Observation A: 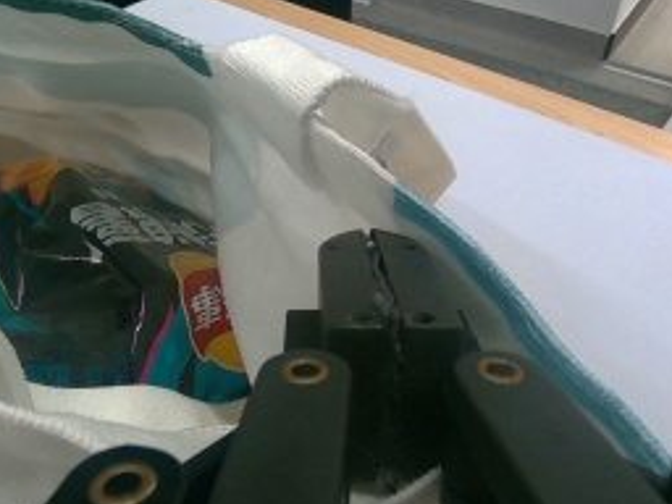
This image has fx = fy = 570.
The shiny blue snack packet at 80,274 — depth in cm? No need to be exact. 19 centimetres
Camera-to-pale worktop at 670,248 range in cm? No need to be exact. 32 centimetres
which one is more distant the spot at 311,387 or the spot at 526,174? the spot at 526,174
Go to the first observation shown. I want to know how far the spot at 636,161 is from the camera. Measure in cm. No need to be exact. 37 centimetres
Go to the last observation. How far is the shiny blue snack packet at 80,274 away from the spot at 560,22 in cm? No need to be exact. 179 centimetres
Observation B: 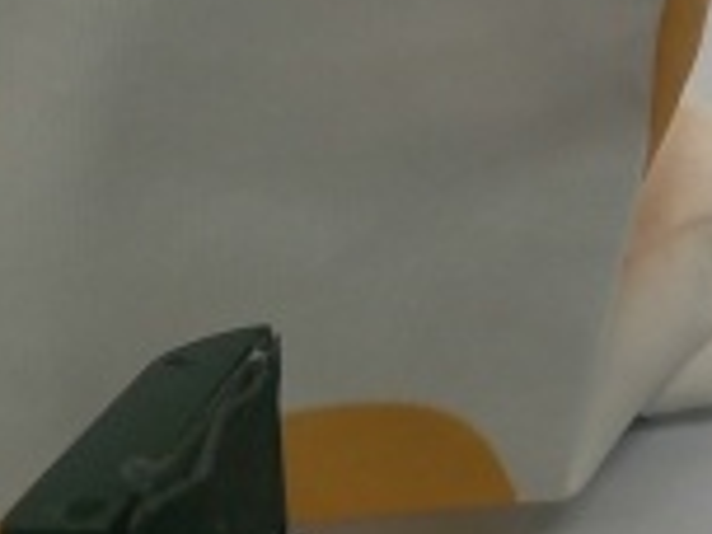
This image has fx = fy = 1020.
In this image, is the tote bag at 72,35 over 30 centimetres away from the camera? no
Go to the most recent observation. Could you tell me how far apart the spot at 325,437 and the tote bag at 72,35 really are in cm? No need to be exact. 8 centimetres
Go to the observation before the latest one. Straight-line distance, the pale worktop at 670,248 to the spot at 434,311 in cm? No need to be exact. 29 centimetres
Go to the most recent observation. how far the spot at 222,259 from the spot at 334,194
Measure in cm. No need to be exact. 2 centimetres
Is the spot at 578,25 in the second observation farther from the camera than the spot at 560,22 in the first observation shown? no
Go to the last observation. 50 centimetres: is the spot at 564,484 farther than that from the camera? no
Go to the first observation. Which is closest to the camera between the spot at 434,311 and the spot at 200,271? the spot at 434,311
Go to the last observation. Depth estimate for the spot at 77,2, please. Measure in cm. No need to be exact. 14 centimetres
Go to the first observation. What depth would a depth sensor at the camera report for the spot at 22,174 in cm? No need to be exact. 21 centimetres
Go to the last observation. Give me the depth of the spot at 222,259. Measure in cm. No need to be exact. 16 centimetres
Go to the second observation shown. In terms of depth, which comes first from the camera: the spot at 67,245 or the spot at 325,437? the spot at 67,245
